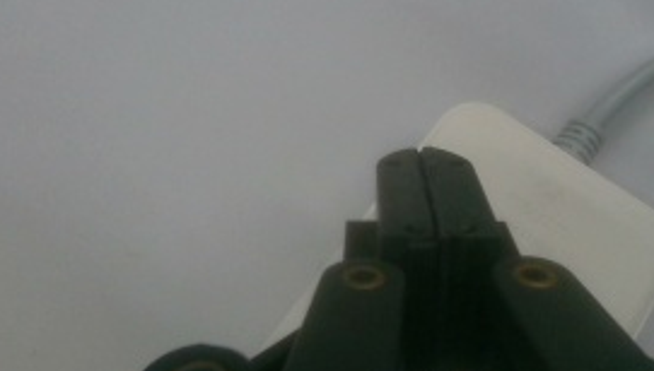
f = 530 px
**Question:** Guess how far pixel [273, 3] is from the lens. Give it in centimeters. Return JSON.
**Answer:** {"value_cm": 18.8}

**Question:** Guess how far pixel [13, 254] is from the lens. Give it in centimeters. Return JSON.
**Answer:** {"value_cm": 16.7}

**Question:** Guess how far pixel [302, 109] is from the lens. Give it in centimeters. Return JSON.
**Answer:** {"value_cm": 17.5}

